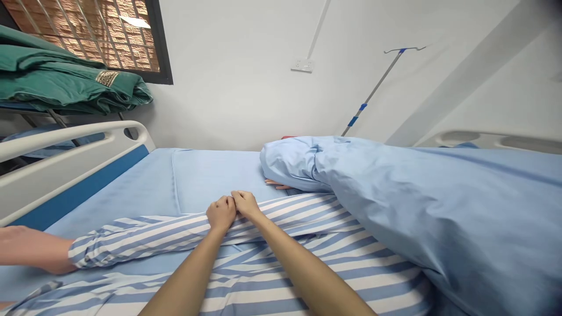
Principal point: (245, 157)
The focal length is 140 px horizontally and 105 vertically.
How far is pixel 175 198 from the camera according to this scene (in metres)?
0.521

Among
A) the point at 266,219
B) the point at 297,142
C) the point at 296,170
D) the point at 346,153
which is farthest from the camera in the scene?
the point at 297,142

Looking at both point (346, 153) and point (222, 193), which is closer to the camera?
point (346, 153)

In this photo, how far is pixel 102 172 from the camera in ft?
1.765

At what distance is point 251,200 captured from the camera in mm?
360

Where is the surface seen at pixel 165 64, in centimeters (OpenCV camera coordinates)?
(-56.9, -87.4, 96.4)

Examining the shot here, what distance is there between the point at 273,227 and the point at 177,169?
0.573 meters

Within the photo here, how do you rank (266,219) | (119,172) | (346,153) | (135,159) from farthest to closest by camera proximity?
(135,159) > (119,172) > (346,153) > (266,219)

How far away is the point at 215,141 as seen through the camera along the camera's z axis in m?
1.233

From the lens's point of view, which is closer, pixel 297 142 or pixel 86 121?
pixel 297 142

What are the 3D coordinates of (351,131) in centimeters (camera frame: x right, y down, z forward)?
(94.0, -30.0, 121.0)

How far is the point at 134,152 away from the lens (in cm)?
72.2

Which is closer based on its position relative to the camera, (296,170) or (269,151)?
(296,170)

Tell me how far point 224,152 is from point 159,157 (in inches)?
15.42

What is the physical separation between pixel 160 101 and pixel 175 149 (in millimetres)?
642

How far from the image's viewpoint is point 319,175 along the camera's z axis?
1.453ft

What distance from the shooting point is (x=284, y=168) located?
1.720ft

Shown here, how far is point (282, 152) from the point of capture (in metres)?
0.538

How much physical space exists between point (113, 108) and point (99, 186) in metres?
0.830

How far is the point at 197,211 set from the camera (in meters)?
0.485

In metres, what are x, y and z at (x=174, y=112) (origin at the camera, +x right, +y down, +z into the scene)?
(-0.606, -0.505, 1.153)

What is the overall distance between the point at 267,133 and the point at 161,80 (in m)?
0.980

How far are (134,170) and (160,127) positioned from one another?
786mm
